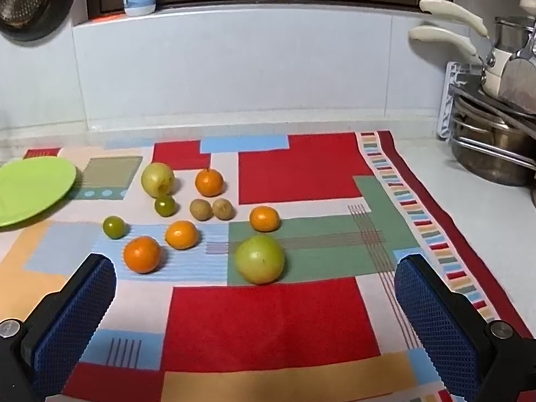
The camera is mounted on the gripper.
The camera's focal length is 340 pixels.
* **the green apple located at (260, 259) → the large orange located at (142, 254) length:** 123 millimeters
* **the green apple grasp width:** 49 millimeters
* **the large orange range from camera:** 332 millimeters
